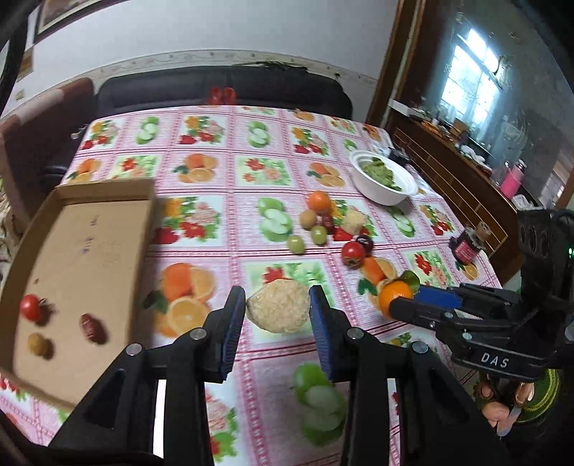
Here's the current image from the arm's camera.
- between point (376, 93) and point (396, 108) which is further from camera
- It would be point (376, 93).
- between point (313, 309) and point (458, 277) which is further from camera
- It would be point (458, 277).
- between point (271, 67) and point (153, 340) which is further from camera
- It would be point (271, 67).
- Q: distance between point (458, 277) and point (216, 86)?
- Estimated: 58.0 inches.
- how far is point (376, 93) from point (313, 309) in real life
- I'd say 71.6 inches.
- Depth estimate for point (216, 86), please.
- Depth: 44.0 inches.
